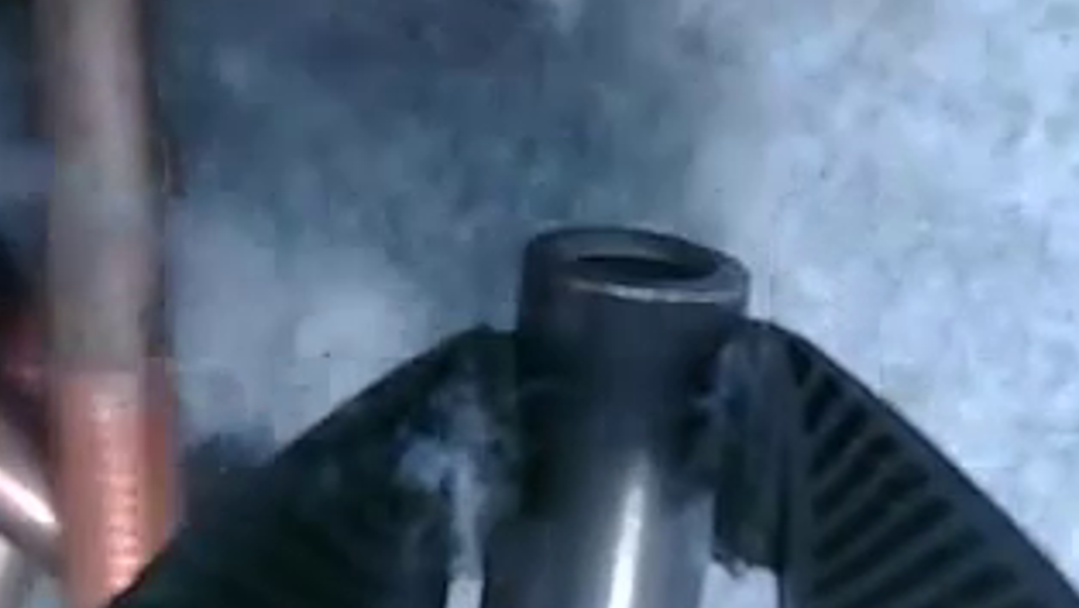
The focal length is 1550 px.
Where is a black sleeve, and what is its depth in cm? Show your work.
Position in the image: (596, 547)
Edges: (515, 458), (715, 489)
Size in the image = √((715 - 515)² + (489 - 458)²) = 202 px
True size ≈ 1.5 cm
Depth = focal length × true size / size in the image = 1550 × 1.5 / 202 = 11.5 cm
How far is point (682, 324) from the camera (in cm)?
11.3
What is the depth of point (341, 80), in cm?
13.3
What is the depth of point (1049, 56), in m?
0.135
